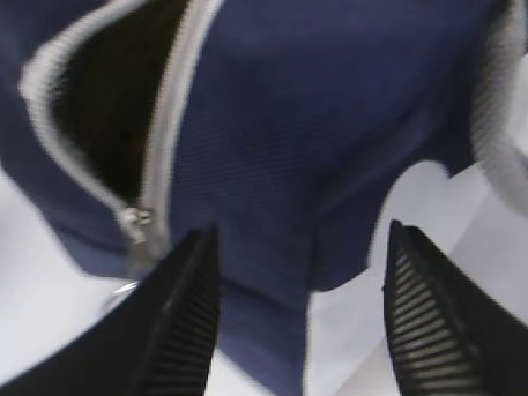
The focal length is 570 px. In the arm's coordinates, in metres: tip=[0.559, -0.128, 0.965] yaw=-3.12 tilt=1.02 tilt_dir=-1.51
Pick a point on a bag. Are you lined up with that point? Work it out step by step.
Bag: pixel (237, 61)
Where the gripper would land if it went straight down: (311, 351)
Error right in the image: about -0.011 m
Error up in the image: about 0.036 m
Image right, in the arm's axes = (cos(yaw), sin(yaw)) = (cos(-3.12), sin(-3.12)) = (-1.000, -0.022)
Image up, in the arm's axes = (-sin(yaw), cos(yaw)) = (0.022, -1.000)
Move = error right * image right + error up * image up = -0.011 * (-1.000, -0.022) + 0.036 * (0.022, -1.000) = (0.012, -0.036) m
Target = tip + move = (0.559, -0.128) + (0.012, -0.036) = (0.571, -0.164) m
Length of the move = sqrt(0.012^2 + (-0.036)^2) = 0.038 m
Lined up (within 0.02 m)? 0.038 >= 0.02, so no
